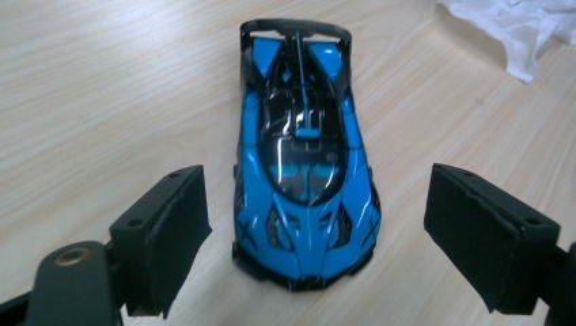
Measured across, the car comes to 0.064 m.
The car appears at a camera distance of 0.130 m.
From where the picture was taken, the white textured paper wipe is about 0.239 m away.
